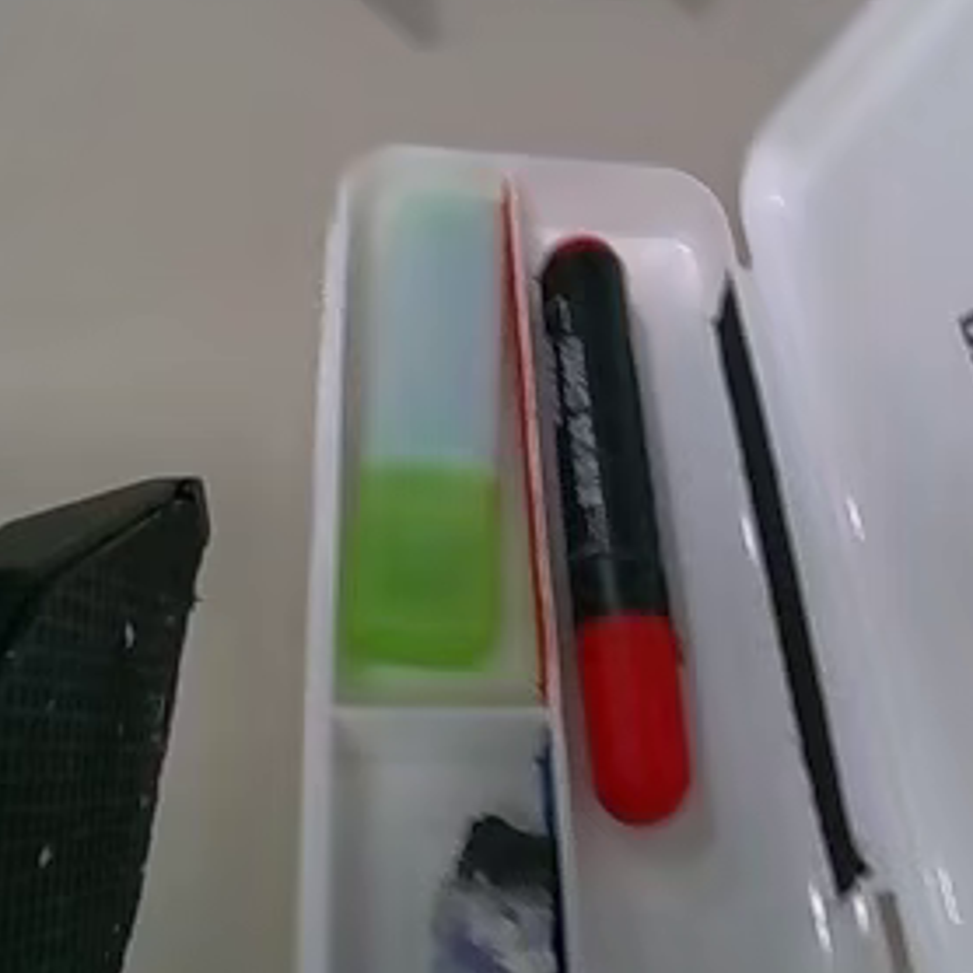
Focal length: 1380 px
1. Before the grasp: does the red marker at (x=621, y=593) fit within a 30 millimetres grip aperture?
Yes.
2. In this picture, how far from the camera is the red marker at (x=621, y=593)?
252 millimetres.
